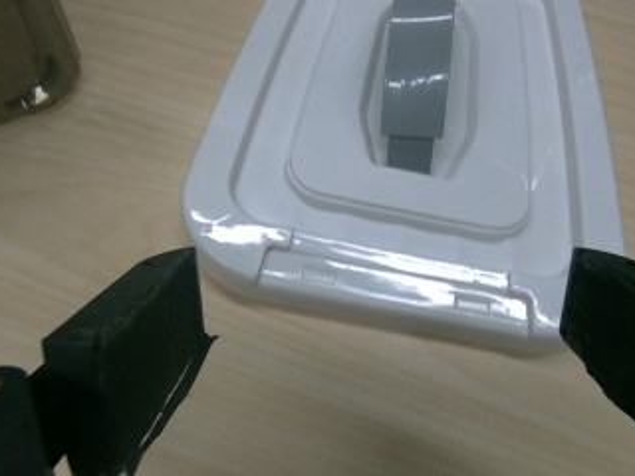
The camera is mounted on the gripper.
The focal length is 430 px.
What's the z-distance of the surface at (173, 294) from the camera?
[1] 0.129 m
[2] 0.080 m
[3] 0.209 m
2
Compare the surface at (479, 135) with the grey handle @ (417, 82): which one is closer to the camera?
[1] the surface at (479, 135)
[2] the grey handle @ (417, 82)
2
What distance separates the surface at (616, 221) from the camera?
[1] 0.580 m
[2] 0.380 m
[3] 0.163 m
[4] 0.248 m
3
